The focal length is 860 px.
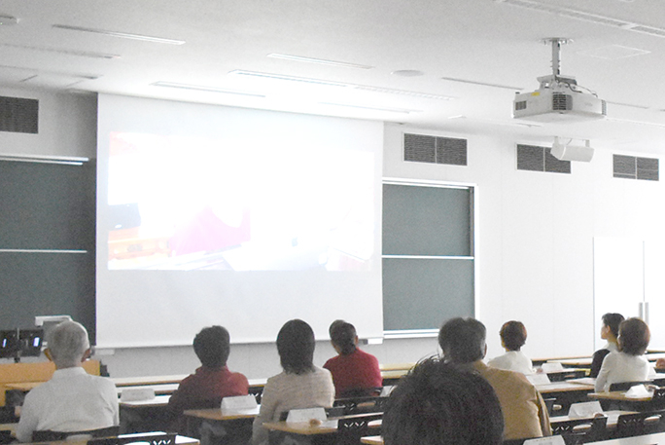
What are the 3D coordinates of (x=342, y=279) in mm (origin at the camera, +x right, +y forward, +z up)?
(115, 9742, -647)

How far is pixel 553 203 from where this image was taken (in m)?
11.9

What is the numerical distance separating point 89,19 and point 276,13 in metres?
1.30

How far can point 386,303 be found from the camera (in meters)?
10.3

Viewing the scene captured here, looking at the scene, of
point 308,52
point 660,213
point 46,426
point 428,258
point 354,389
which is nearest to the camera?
point 46,426

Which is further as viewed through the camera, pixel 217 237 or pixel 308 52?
pixel 217 237

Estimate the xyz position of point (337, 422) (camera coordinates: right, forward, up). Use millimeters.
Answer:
(26, 4121, -951)

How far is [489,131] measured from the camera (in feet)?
35.6

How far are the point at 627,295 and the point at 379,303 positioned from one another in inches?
182

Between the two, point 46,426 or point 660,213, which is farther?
point 660,213

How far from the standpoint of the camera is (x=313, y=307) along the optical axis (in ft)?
31.3

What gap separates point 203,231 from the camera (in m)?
8.85

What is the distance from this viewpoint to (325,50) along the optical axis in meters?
6.66

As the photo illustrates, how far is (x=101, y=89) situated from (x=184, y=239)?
169cm

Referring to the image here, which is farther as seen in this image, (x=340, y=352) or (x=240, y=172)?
(x=240, y=172)

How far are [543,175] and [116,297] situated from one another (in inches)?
244

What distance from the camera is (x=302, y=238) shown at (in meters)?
9.46

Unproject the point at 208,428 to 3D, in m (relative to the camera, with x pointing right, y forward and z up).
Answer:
(-0.68, 4.73, -1.13)

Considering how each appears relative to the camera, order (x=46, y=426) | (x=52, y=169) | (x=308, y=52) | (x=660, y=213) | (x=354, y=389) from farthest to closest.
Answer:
(x=660, y=213), (x=52, y=169), (x=308, y=52), (x=354, y=389), (x=46, y=426)

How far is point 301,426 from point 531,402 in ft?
4.06

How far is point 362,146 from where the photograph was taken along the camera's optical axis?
980 cm

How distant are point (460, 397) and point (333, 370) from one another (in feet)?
15.2

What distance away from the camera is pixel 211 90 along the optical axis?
8.20m
